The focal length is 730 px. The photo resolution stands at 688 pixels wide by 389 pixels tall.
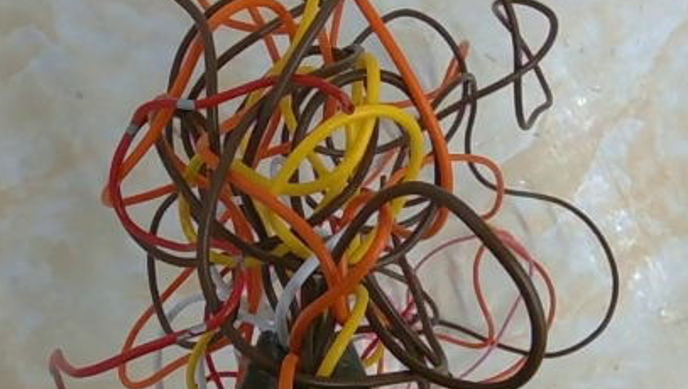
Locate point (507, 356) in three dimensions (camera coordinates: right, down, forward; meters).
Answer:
(0.061, 0.060, 0.270)

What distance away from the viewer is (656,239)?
27.8 centimetres

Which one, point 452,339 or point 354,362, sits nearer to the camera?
point 354,362

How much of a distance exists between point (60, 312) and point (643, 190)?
216mm

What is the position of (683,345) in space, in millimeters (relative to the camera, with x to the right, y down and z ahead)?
(130, 58, 281)

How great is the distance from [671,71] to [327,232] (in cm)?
20.2

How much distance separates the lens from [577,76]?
0.895 feet

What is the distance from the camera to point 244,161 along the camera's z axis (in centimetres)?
12.2

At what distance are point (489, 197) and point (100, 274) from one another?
141mm

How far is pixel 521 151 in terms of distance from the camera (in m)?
0.270

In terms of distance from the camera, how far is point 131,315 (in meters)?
0.249

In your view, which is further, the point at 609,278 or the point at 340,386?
the point at 609,278

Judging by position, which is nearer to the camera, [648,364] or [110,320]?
[110,320]

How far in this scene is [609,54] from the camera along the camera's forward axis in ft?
0.901

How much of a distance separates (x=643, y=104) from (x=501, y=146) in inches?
2.21

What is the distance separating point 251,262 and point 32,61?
15.8 centimetres

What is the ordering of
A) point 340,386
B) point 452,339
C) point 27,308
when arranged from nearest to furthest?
point 340,386, point 27,308, point 452,339

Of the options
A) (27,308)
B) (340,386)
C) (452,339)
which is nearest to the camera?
(340,386)

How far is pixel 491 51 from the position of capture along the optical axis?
0.879 feet

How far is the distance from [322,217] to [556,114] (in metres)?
0.171

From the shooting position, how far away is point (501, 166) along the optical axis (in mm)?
269

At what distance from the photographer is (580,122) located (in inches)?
10.75

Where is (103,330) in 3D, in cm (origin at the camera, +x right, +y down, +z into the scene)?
(-8.4, 4.8, 24.8)
